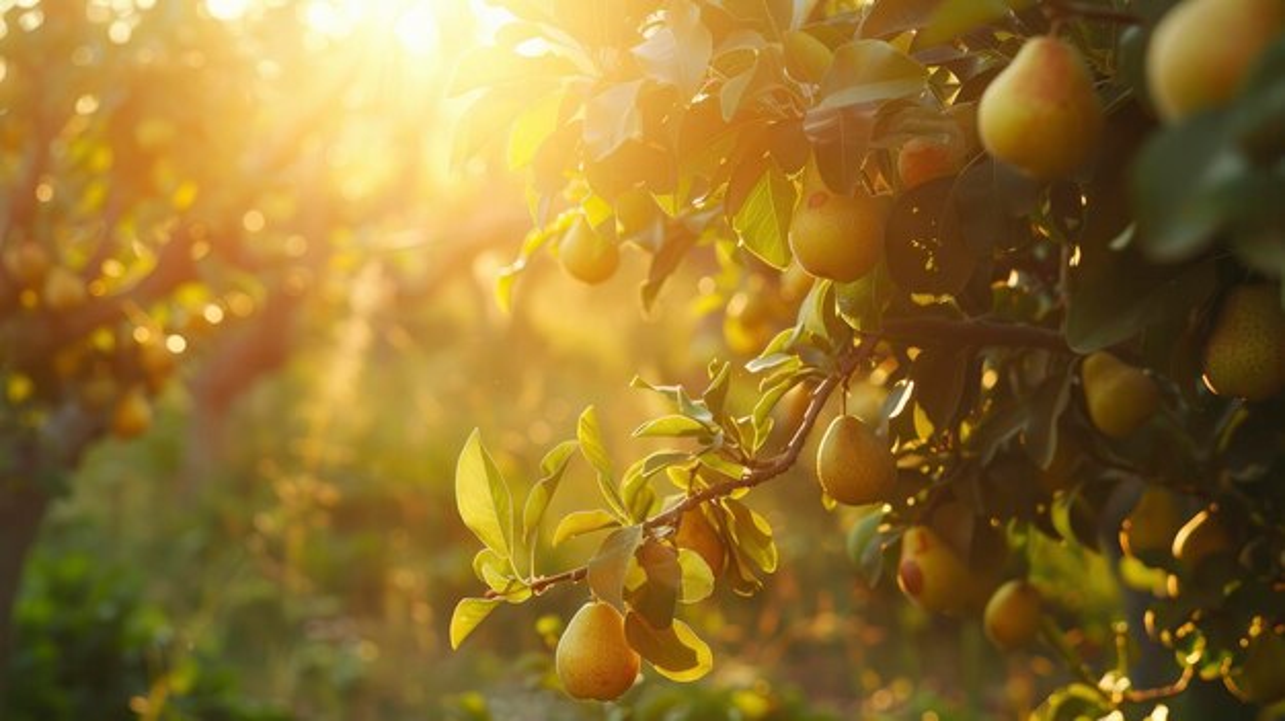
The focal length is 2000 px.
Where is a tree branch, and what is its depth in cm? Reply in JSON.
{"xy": [748, 475], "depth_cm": 157.6}
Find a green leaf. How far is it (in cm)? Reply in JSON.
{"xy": [1189, 187], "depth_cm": 98.1}
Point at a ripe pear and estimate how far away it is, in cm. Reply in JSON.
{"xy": [1041, 109], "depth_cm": 115.8}
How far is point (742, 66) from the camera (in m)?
1.458
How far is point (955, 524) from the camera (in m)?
1.916
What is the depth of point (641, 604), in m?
1.492
